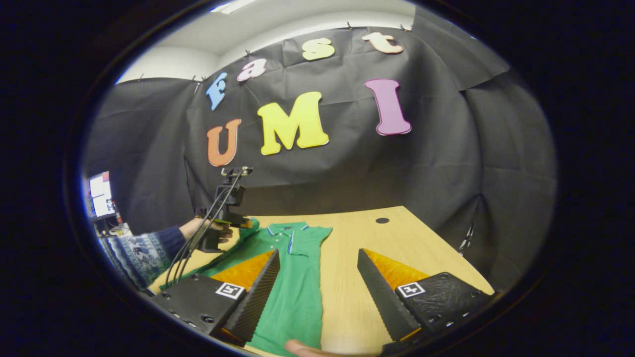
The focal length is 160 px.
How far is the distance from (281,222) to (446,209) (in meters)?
0.78

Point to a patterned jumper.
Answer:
[144,250]

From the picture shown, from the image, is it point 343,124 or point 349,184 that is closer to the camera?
point 343,124

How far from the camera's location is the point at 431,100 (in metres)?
0.50

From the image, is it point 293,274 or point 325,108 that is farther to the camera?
point 325,108

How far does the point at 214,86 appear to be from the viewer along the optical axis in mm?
816

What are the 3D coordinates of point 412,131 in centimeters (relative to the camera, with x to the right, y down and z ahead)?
(38.8, -24.2, 55.2)

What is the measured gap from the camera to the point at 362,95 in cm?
58.4

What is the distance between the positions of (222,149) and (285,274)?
844mm

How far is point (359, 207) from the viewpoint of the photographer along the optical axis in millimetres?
715

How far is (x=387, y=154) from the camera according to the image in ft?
1.98

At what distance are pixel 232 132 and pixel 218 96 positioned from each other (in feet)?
1.42

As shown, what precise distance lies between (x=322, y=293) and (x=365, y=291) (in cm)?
9.2

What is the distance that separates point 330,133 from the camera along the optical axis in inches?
25.39

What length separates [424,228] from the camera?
17.21 inches

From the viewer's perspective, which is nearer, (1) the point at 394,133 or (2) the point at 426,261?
(2) the point at 426,261

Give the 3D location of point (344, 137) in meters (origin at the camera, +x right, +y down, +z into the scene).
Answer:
(0.105, -0.214, 0.627)

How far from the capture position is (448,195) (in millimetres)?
540
